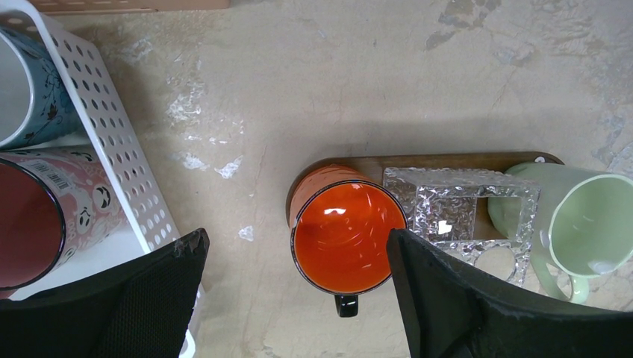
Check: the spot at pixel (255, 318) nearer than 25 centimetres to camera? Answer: no
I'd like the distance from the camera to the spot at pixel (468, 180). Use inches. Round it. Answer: 10 inches
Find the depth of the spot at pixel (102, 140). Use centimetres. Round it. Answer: 24 centimetres
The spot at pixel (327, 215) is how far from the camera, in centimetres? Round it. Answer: 31 centimetres
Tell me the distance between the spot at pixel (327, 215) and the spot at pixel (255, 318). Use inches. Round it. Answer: 6 inches
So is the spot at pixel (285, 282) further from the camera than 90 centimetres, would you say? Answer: no
